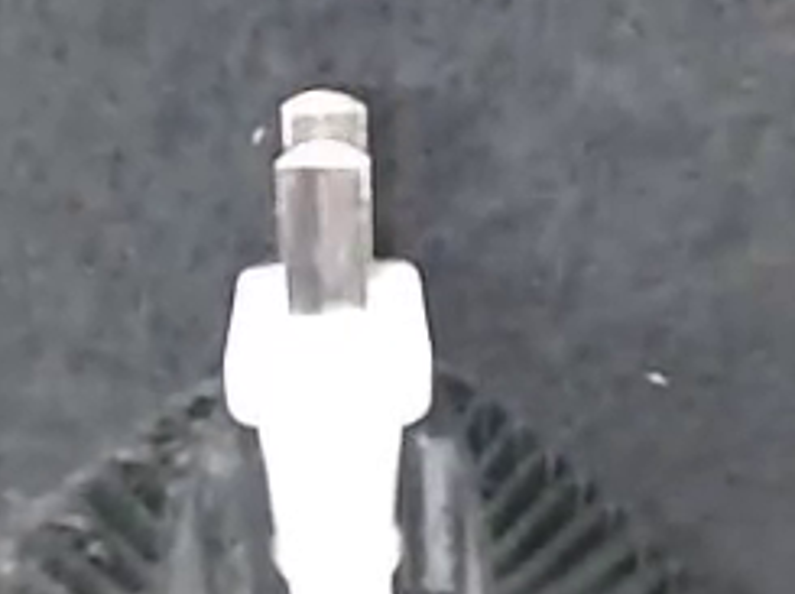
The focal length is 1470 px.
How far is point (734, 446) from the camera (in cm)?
12.4
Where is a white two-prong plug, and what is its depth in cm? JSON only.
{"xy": [332, 511], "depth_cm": 11.3}
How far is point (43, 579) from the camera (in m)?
0.097
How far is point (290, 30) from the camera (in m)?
0.111
